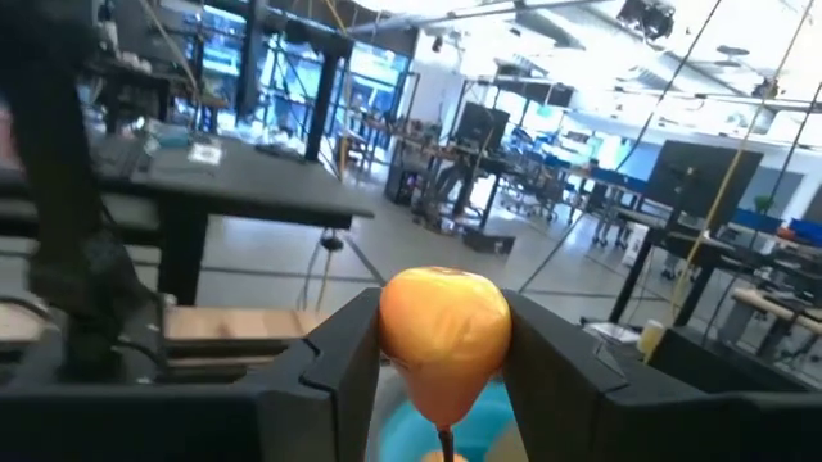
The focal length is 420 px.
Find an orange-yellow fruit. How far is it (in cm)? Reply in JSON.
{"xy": [443, 330], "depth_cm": 8.9}
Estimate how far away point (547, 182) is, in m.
4.96
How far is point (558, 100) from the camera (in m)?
4.94
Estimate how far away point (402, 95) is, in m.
5.13
